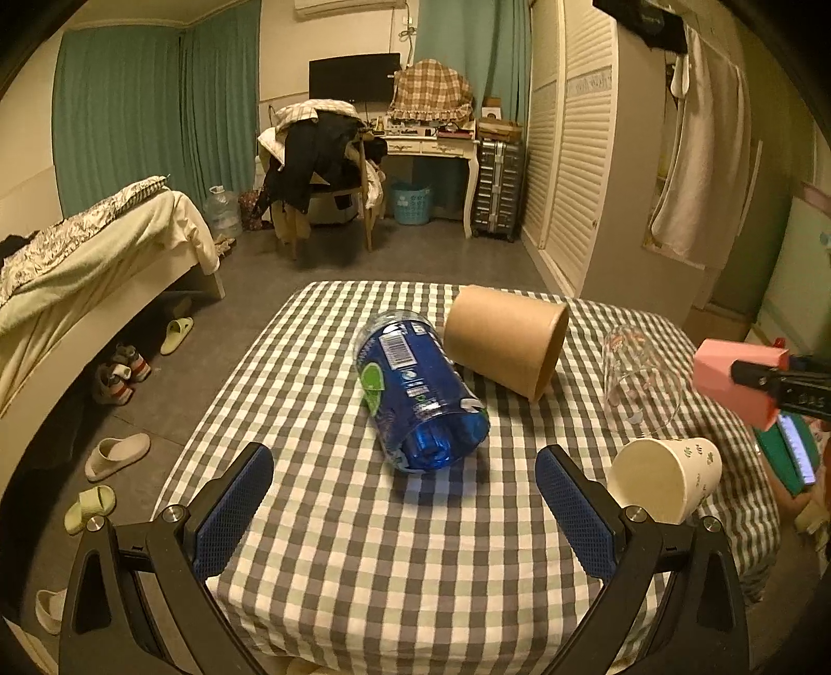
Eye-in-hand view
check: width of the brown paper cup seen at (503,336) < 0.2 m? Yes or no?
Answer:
Yes.
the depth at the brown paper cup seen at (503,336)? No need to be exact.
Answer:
0.23 m.
